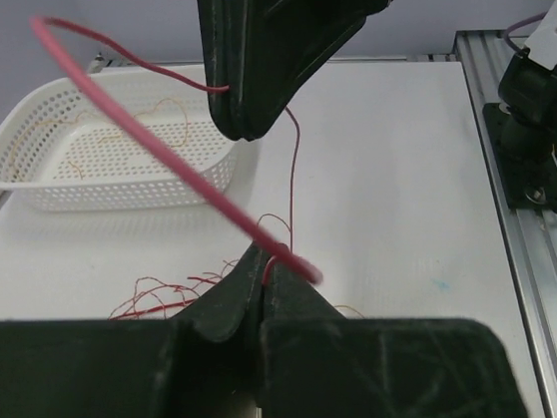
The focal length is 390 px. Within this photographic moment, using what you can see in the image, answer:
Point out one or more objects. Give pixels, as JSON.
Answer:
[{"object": "red strand", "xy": [164, 147]}]

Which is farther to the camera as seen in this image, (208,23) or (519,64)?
(519,64)

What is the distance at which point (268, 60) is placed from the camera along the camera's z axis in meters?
0.113

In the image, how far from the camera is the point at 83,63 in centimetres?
81.2

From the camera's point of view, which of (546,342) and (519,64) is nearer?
(546,342)

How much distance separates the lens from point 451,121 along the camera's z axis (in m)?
0.591

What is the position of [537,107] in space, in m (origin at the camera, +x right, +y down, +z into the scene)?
(0.291, -0.115, 0.429)

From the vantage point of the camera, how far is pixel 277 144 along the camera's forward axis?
23.79 inches

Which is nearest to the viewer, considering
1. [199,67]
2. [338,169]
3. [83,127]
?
[338,169]

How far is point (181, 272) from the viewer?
1.578 feet

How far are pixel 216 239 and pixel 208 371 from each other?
46.4 cm

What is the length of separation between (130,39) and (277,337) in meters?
0.926

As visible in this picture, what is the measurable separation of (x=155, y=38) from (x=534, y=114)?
71.0cm

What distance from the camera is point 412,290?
1.415 feet

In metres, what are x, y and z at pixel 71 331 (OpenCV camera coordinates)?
(-0.018, 0.010, 0.033)

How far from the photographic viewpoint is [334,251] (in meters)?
0.474

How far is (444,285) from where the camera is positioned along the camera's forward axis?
431 millimetres

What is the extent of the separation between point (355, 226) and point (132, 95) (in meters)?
0.424
